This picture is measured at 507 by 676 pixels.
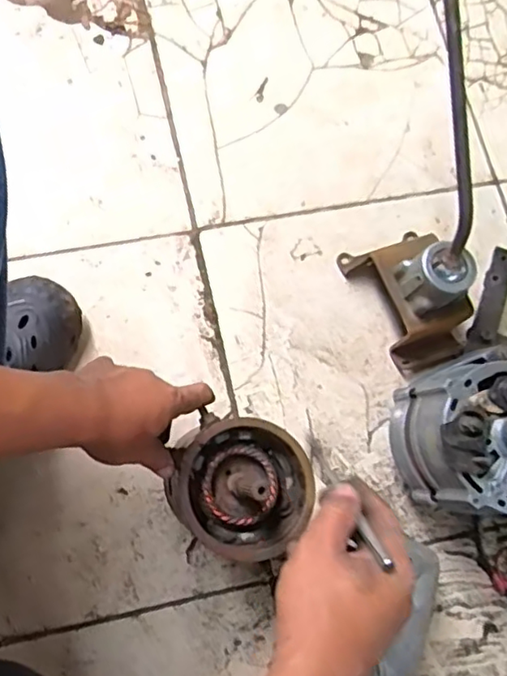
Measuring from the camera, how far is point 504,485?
1.821 ft

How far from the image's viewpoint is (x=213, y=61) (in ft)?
2.439

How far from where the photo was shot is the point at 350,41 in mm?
775

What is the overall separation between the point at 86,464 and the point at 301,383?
0.258m

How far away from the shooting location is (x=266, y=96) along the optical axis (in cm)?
74.4

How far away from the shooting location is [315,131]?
0.749 m

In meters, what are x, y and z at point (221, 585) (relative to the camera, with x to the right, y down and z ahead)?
(-0.037, 0.262, 0.635)

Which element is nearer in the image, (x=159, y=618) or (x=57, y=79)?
(x=159, y=618)

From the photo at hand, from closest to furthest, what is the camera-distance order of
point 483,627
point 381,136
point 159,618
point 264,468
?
point 264,468 < point 159,618 < point 483,627 < point 381,136

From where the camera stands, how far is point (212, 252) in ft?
2.295

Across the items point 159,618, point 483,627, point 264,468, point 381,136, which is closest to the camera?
point 264,468

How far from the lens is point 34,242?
652 mm

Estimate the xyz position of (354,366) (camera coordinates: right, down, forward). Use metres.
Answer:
(0.111, 0.032, 0.707)

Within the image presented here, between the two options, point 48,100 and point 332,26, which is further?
point 332,26

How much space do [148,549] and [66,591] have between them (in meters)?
0.091

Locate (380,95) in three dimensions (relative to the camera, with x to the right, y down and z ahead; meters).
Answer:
(0.156, -0.311, 0.772)

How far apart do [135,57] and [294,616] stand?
2.172ft

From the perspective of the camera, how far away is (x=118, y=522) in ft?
2.029

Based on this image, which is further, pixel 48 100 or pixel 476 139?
pixel 476 139

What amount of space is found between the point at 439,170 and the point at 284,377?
33.4cm

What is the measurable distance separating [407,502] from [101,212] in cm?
47.9

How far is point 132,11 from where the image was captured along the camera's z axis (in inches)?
28.87

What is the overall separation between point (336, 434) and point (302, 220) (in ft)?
0.839
